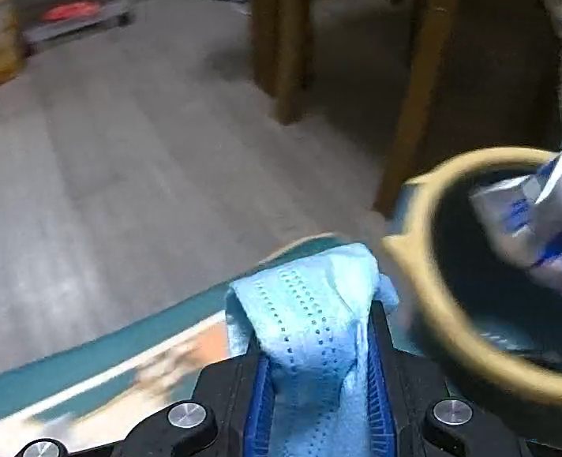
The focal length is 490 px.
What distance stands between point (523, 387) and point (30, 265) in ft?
2.254

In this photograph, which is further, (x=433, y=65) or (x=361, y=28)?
(x=361, y=28)

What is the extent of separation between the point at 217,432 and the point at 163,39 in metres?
1.294

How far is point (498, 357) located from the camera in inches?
11.02

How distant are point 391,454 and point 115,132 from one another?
943 mm

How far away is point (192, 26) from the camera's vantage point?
126.5cm

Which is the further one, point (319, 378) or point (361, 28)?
point (361, 28)

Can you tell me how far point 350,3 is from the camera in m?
1.377

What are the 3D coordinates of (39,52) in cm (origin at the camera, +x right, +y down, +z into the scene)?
(-71.3, -49.7, 122.5)

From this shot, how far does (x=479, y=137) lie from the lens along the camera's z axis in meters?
0.886

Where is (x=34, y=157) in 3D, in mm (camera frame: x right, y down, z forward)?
(-497, -135, 878)

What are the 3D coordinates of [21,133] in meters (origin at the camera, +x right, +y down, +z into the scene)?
(-0.570, -0.197, 0.940)

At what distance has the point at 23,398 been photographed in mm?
298

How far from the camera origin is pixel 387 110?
949 millimetres

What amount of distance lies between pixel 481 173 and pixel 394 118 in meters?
0.536

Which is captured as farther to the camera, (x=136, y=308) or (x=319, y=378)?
(x=136, y=308)

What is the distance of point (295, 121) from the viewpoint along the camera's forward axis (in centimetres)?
92.3

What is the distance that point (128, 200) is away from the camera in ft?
2.570

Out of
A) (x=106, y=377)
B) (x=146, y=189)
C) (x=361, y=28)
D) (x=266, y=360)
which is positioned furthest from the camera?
(x=361, y=28)

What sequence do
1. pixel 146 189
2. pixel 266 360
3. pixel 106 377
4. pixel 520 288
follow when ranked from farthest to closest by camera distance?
pixel 146 189 > pixel 520 288 > pixel 106 377 > pixel 266 360

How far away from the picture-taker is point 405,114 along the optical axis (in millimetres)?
628

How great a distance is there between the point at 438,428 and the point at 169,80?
1084 mm

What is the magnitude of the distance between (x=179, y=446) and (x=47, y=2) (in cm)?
151.2
